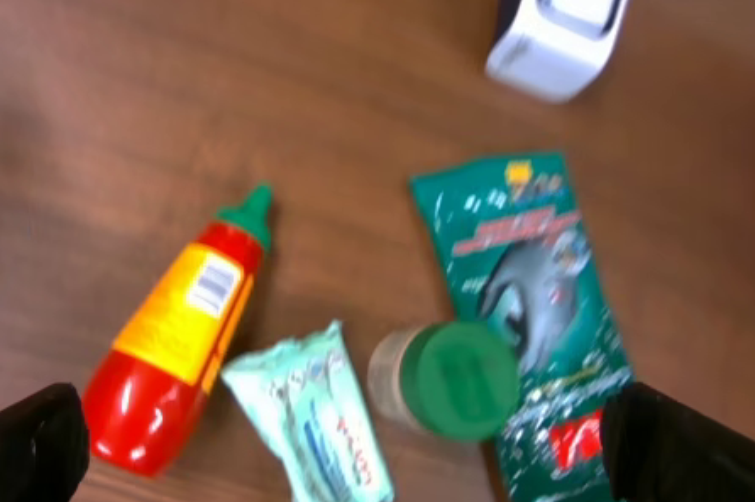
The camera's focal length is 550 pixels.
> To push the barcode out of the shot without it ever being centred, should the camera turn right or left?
right
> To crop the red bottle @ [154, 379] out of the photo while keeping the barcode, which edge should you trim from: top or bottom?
bottom
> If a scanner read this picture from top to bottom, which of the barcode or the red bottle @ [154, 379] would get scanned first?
the barcode
